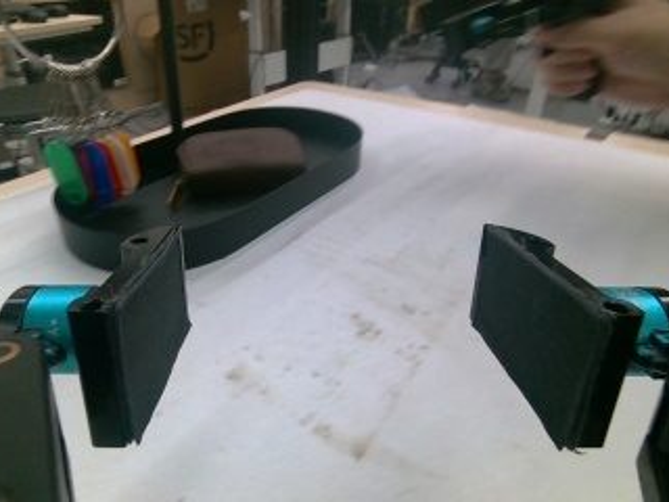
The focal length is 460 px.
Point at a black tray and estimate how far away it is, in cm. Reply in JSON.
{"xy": [220, 222], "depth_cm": 29.4}
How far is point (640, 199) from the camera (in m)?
0.381
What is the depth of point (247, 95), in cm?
274.3
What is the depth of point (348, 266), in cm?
30.0
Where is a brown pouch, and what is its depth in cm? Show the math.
Location: (237, 162)
Endpoints: (181, 172), (302, 149)
Span in pixels = √((302 - 181)² + (172 - 149)²) = 123 px
Actual span ≈ 10.7 cm
Distance = focal length · actual span / span in pixels = 460 · 10.7 / 123 = 40.0 cm
